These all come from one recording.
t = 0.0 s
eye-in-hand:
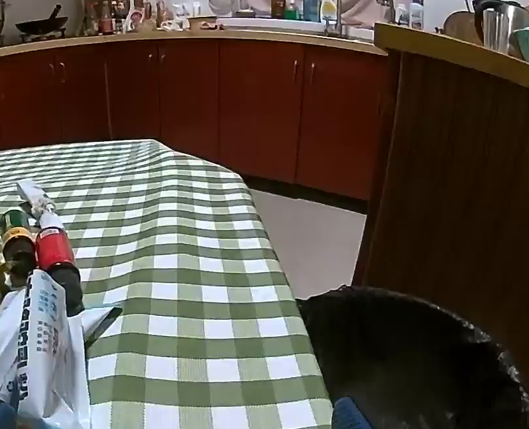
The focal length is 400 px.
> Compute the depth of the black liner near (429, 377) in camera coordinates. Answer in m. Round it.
About 0.33 m
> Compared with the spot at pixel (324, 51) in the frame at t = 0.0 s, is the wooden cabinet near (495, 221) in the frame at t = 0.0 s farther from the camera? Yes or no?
No
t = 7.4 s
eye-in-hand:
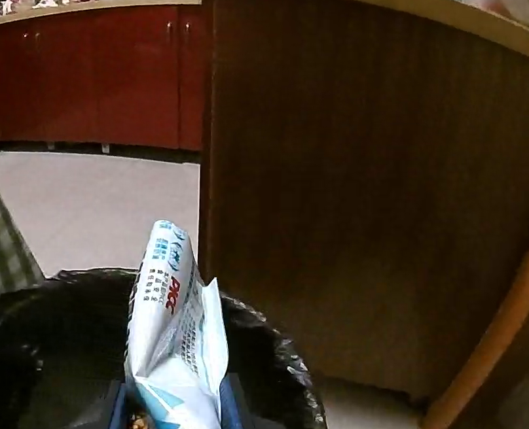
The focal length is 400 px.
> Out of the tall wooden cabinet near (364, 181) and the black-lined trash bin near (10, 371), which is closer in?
The black-lined trash bin
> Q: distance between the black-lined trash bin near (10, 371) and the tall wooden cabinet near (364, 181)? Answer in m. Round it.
About 0.50 m
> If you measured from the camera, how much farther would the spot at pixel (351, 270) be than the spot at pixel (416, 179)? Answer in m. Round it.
About 0.09 m
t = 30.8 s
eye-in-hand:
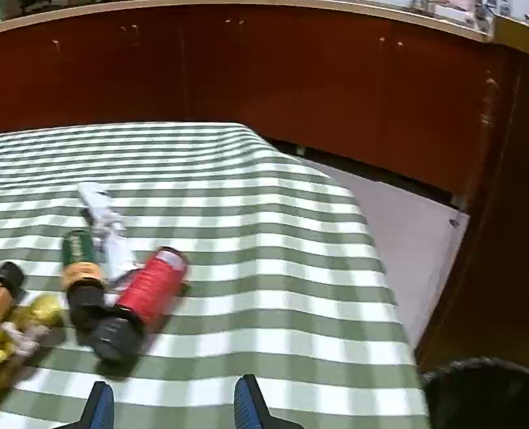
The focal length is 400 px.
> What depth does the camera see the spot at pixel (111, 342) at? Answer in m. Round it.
About 0.16 m
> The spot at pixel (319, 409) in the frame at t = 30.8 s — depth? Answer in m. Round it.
About 0.16 m
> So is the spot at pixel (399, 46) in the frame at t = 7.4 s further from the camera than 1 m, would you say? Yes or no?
No
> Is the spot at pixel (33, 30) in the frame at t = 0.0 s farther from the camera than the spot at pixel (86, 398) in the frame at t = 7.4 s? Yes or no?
Yes
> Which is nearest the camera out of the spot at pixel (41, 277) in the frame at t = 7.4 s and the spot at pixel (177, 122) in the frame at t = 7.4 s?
The spot at pixel (41, 277) in the frame at t = 7.4 s
